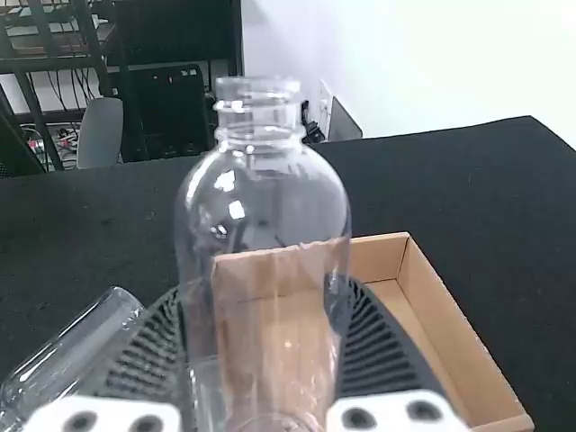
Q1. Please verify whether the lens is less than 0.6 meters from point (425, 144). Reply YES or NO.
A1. YES.

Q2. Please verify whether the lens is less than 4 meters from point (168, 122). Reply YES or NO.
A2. YES.

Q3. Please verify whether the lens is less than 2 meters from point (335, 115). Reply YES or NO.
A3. YES.

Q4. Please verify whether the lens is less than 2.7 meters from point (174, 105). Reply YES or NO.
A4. YES.

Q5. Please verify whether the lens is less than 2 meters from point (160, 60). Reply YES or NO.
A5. YES.

